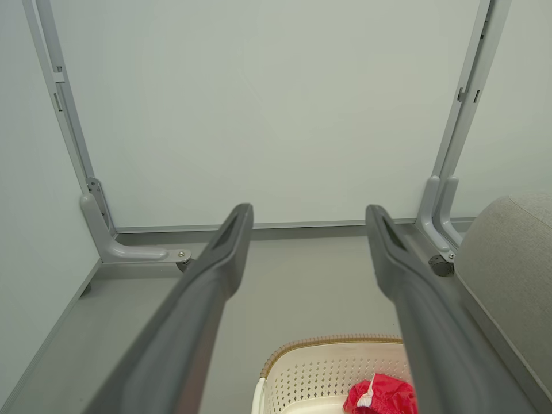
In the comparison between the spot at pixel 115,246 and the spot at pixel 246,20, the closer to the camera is the spot at pixel 246,20.
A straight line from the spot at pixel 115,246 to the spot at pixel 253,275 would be 14 inches long.
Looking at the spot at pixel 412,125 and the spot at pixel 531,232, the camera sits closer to the spot at pixel 531,232.
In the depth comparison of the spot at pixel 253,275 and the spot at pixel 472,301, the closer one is the spot at pixel 472,301.
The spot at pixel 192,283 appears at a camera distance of 3 inches.
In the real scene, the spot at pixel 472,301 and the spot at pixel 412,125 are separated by 18 inches, point to point.
